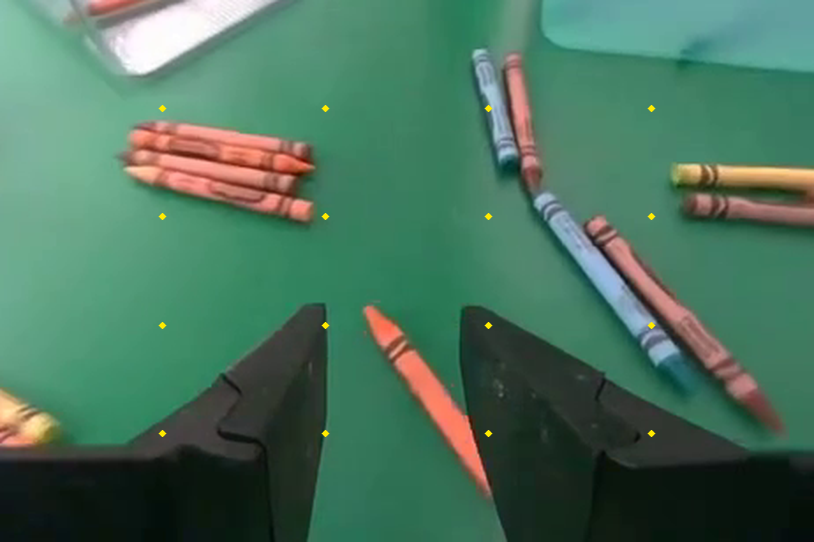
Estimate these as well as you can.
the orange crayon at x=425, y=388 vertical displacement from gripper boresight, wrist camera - down 6 centimetres
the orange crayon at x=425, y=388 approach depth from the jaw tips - 6 centimetres
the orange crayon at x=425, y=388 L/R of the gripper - right
